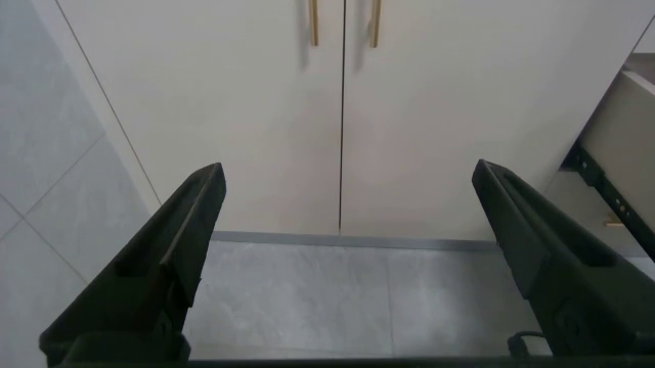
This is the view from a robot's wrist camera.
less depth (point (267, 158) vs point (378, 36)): point (378, 36)
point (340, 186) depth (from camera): 69.8 cm
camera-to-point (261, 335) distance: 75.1 cm
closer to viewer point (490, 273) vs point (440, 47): point (440, 47)
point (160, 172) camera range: 68.4 cm
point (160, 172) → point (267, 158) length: 23.2 cm
